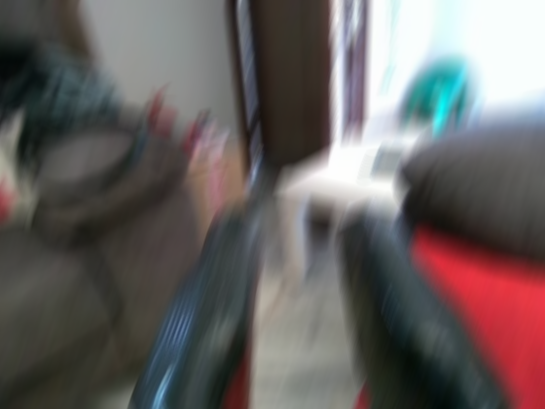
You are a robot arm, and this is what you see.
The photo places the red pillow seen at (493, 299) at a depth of 36.8 centimetres.
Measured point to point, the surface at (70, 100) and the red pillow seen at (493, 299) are 100.6 centimetres apart.
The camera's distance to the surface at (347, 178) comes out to 97.5 centimetres.
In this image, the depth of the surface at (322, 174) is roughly 103.0 centimetres.
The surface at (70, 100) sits 89.5 centimetres from the camera.
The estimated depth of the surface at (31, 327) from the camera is 57.0 centimetres.
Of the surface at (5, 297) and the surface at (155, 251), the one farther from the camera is the surface at (155, 251).
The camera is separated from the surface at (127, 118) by 69.4 centimetres.
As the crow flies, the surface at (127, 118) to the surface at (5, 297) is 37.9 centimetres.
